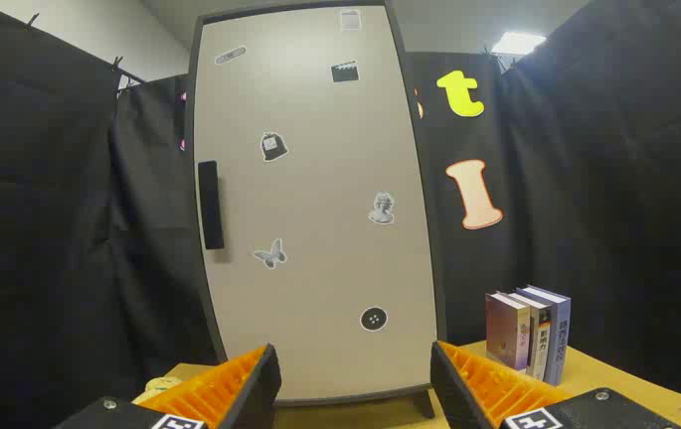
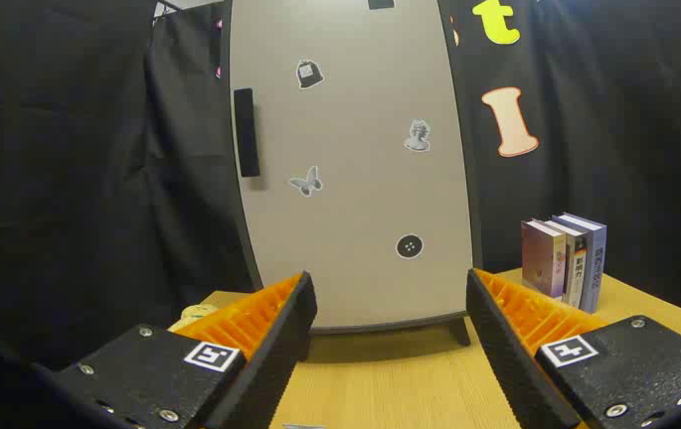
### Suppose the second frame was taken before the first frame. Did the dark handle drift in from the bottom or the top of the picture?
the top

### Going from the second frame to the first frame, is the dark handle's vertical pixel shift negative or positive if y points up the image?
negative

